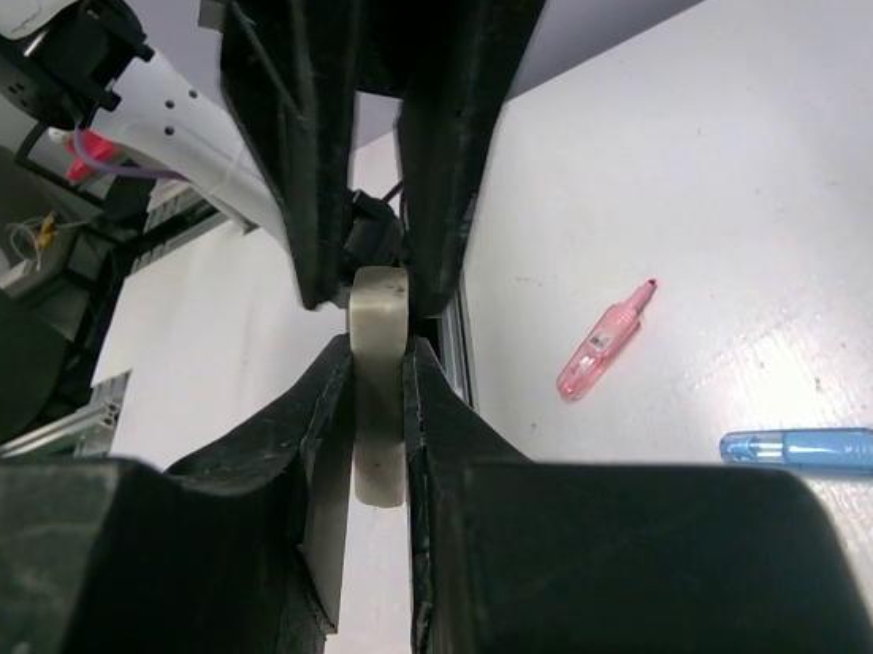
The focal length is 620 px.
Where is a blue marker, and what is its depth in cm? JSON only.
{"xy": [846, 448], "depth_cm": 35.8}
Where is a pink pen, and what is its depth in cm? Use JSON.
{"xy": [593, 357], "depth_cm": 48.3}
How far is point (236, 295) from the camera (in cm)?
82.1
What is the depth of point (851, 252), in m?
0.427
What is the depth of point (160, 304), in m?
0.923
